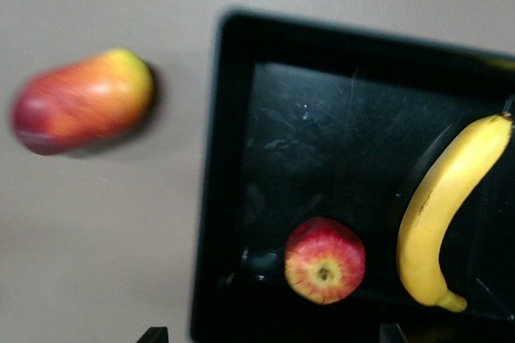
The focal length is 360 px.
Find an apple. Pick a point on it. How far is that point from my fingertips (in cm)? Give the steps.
Where the fingertips would meet: pixel (276, 333), depth: about 16.4 cm
Apple: pixel (322, 260), depth: about 29.2 cm
Ahead = object depth - fingertip depth = 29.2 - 16.4 = 12.8 cm
Right of the fingertips: about 2.9 cm
Down from the fingertips: about -1.1 cm
Total distance = sqrt(ahead^2 + right^2 + down^2) = sqrt(12.8^2 + 2.9^2 + (-1.1)^2) = 13.2 cm
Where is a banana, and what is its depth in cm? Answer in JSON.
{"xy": [443, 211], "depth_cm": 30.5}
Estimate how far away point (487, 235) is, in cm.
34.7
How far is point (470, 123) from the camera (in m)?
0.318
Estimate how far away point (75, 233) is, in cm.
35.9
